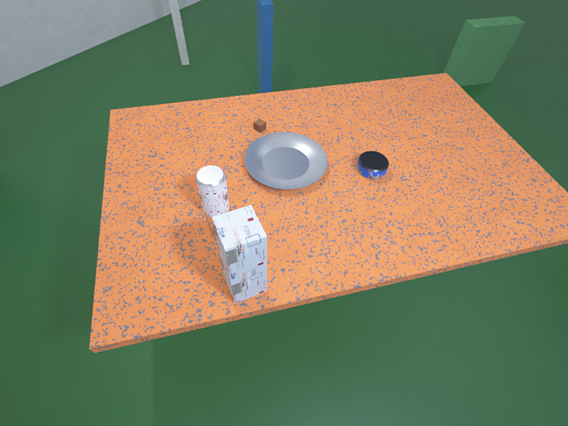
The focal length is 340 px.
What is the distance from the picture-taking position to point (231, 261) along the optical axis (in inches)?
22.55

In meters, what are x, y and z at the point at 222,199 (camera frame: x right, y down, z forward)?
(-0.144, -0.031, 0.796)

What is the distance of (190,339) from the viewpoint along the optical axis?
1.471m

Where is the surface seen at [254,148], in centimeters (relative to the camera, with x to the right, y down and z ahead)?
(-8.5, -18.6, 97.9)

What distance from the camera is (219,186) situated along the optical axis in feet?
2.477

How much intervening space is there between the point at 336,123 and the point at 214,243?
1.889 ft

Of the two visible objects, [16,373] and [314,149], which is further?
[16,373]

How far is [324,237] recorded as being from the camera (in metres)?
0.816

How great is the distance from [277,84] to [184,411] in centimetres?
231.3

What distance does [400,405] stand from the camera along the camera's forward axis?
1344mm

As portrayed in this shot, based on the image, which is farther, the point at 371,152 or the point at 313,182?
the point at 371,152

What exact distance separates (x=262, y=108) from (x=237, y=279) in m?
0.681

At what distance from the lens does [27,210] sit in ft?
6.101

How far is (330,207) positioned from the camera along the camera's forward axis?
874mm

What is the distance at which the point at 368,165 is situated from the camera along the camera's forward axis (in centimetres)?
92.5

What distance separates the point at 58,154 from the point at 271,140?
1.794 meters

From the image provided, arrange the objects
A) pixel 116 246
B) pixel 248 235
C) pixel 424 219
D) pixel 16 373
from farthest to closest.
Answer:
1. pixel 16 373
2. pixel 424 219
3. pixel 116 246
4. pixel 248 235
